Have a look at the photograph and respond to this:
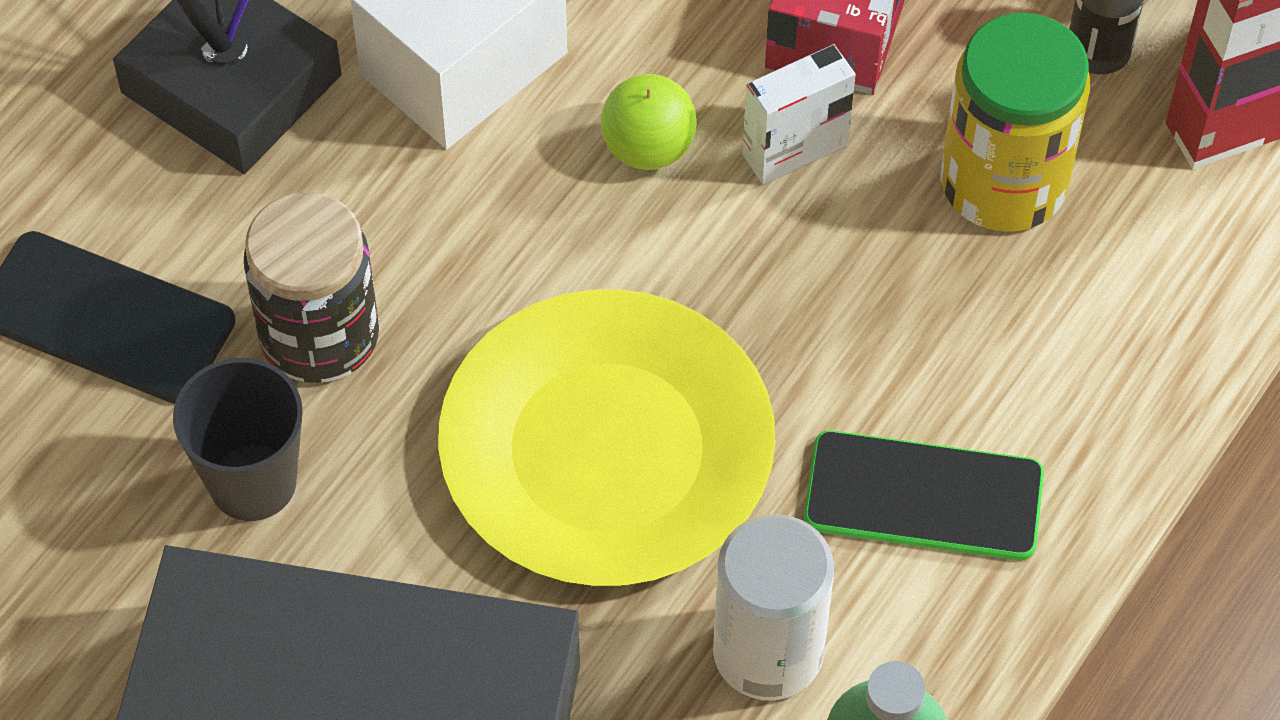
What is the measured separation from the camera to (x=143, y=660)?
1825 mm

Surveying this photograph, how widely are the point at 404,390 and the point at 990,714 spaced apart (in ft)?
1.370

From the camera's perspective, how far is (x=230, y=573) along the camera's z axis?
6.078ft

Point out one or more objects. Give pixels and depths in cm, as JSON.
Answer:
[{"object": "cup", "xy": [242, 433], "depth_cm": 196.8}, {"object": "can", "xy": [772, 606], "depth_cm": 179.5}]

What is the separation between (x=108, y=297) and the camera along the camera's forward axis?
6.650 feet

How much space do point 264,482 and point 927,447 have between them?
16.06 inches

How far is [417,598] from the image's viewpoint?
1845mm

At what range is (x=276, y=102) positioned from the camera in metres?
2.062

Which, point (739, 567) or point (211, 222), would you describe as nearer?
point (739, 567)

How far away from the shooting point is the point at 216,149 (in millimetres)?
2079

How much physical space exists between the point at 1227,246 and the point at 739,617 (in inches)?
18.13

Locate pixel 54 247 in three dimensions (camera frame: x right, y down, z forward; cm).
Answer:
(-37.5, -7.2, 204.5)

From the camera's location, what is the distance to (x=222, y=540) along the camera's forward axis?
1.951 meters

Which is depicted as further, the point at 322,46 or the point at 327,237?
the point at 322,46

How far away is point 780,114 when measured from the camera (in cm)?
201.7

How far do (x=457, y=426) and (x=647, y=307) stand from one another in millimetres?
145

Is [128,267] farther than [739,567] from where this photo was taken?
Yes

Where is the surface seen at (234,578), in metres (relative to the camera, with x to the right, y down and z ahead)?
(-0.235, 0.127, 1.851)
